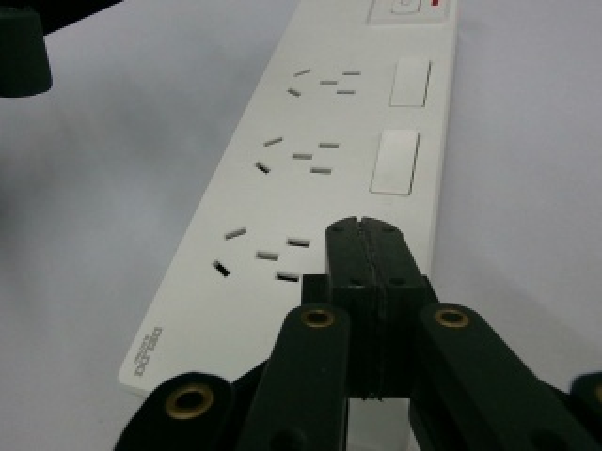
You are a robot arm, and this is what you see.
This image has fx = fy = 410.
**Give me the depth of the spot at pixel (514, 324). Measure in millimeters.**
128 mm

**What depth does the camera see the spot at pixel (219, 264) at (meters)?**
0.138 m

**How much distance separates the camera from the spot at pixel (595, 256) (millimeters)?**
133 mm

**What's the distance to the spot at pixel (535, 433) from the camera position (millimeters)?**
44 mm

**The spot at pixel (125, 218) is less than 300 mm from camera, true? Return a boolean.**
true

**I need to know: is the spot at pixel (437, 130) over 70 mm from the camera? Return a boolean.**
true

